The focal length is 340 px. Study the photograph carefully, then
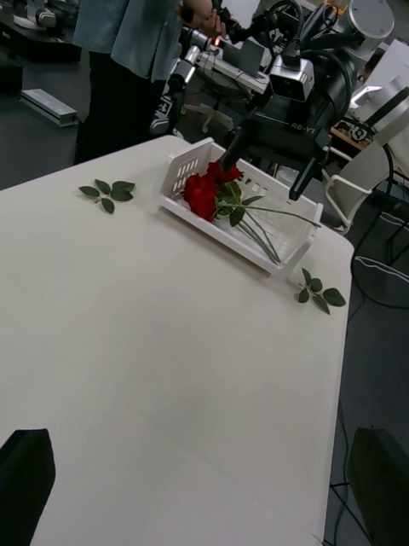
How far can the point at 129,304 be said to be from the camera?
0.555m

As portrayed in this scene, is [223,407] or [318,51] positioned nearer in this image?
[318,51]

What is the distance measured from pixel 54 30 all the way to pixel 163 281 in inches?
154.93

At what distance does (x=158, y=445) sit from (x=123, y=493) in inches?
2.57

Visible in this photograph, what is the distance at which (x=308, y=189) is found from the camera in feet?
6.362

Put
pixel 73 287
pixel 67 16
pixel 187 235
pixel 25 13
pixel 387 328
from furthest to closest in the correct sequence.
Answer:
pixel 67 16 > pixel 25 13 > pixel 387 328 > pixel 187 235 > pixel 73 287

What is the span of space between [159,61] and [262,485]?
1.403 metres

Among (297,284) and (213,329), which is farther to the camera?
(297,284)

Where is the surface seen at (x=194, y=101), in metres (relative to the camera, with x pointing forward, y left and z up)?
(3.924, 0.094, 2.033)

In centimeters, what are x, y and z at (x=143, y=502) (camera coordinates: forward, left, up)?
(36.5, 6.5, -25.3)

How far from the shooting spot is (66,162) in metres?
2.158

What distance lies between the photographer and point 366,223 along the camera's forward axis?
3484mm

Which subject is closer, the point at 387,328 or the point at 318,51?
the point at 318,51

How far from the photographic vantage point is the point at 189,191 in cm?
81.1

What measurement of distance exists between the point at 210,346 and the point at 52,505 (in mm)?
299

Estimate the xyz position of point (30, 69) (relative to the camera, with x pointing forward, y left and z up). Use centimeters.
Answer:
(296.5, 154.7, 183.0)

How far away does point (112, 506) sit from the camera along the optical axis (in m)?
0.351

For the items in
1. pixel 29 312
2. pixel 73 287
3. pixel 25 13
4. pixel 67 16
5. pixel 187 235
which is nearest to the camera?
pixel 29 312

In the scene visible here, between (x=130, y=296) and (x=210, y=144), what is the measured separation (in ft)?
1.773

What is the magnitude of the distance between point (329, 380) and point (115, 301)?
1.334ft

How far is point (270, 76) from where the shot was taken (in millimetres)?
362

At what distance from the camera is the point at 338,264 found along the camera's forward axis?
37.21 inches

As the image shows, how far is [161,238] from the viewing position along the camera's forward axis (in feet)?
2.351
